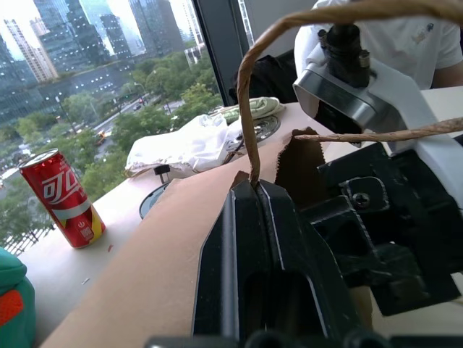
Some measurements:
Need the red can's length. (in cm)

15 centimeters

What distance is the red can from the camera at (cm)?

41 centimeters

